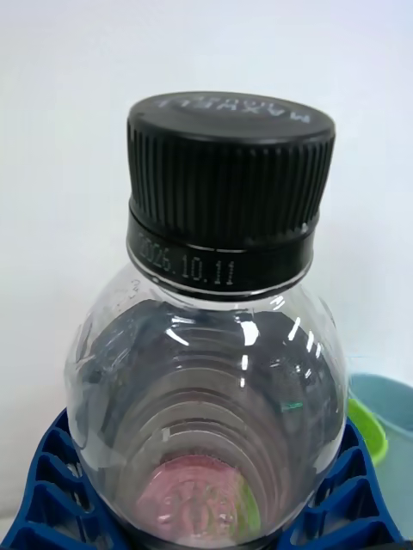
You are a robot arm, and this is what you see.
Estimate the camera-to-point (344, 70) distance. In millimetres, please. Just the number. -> 384
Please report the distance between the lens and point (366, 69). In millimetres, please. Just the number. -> 391
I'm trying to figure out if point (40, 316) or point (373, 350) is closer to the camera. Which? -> point (40, 316)
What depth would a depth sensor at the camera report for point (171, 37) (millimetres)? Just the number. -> 335
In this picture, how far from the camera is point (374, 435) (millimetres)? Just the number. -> 382
